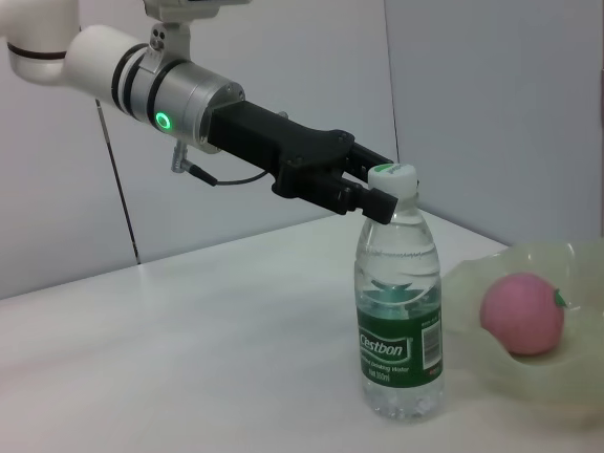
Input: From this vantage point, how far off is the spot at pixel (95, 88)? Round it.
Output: 18 inches.
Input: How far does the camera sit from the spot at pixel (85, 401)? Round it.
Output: 22 inches.
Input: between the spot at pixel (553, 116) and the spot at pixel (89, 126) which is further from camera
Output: The spot at pixel (89, 126).
